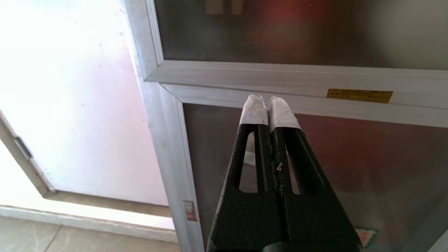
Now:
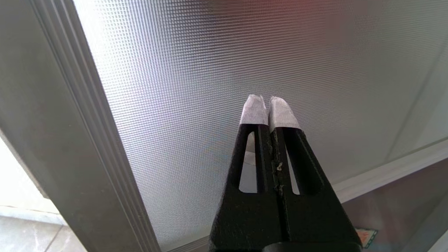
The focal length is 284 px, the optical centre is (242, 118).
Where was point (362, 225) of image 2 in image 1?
[362, 224]
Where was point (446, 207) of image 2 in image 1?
[446, 207]
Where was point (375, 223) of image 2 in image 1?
[375, 223]
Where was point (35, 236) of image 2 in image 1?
[35, 236]
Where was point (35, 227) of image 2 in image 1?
[34, 227]
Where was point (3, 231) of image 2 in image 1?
[3, 231]
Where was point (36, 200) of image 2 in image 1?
[36, 199]
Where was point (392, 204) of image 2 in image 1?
[392, 205]
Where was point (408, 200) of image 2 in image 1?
[408, 200]
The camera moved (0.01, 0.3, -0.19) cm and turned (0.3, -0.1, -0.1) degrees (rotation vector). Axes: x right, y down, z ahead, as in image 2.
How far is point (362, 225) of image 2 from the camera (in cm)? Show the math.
Same point in image 1: (362, 224)
Lens distortion: small
Corrected for the turn = (362, 224) rotated by (-0.3, 0.1, 0.1) degrees = (363, 226)
Parallax in x = 363 − 362 = 1 px, too small to triangulate
Depth ≈ 61.5 cm
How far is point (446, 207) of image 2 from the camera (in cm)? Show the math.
Same point in image 1: (446, 207)
Lens distortion: small
Corrected for the turn = (446, 207) rotated by (-0.3, 0.1, 0.1) degrees = (447, 209)
Parallax in y = 209 − 207 = 2 px, too small to triangulate
Depth ≈ 53.1 cm
